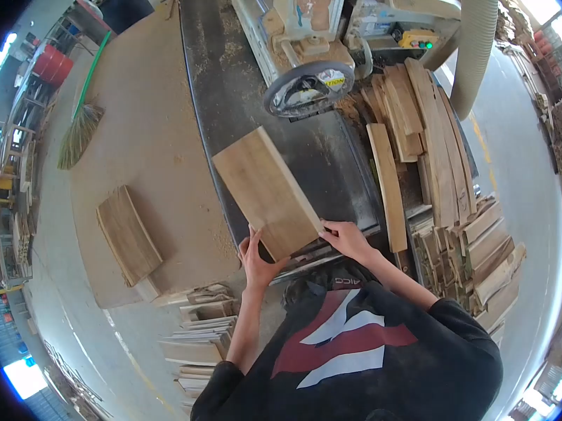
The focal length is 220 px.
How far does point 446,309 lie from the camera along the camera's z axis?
0.935ft

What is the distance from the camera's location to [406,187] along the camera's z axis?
567mm

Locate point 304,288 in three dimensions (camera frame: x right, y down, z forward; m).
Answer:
(0.057, 0.198, 0.520)

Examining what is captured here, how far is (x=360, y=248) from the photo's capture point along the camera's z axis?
1.560 ft

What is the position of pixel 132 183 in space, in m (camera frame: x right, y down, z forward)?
(-0.533, -0.092, 0.635)

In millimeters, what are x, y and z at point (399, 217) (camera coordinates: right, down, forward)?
(307, 20, 501)

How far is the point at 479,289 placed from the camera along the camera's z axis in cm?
60.0

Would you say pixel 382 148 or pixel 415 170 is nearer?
pixel 382 148

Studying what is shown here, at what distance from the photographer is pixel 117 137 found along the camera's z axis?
64.5cm

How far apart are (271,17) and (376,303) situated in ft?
2.149

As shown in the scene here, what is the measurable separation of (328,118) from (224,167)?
0.334 metres

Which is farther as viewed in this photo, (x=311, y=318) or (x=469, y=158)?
(x=469, y=158)

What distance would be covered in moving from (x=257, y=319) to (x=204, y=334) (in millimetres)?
774

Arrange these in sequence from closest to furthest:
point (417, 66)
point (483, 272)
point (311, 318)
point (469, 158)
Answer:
point (311, 318)
point (417, 66)
point (469, 158)
point (483, 272)

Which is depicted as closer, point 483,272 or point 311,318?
point 311,318

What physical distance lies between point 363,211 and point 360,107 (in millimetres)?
311

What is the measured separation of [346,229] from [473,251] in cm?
69.5

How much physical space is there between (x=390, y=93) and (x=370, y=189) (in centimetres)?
28.4

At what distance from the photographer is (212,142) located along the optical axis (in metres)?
0.609

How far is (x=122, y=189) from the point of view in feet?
2.020

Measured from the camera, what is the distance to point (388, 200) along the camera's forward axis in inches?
19.84

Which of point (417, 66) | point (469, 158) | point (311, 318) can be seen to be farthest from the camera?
point (469, 158)

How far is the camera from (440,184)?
439 mm
